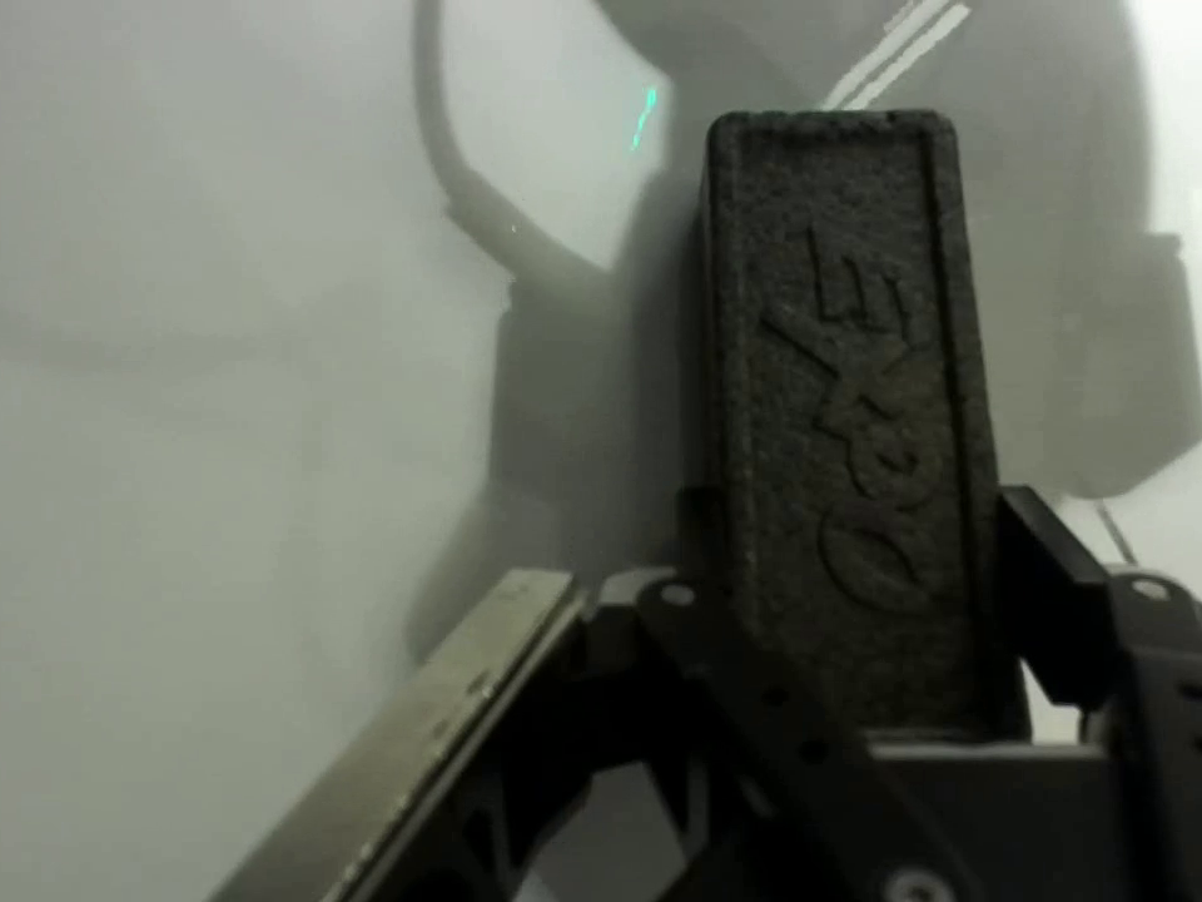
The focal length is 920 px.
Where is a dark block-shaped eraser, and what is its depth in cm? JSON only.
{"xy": [849, 427], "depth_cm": 15.7}
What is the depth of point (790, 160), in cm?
17.1
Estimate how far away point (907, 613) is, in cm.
14.8
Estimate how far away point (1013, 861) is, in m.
0.083
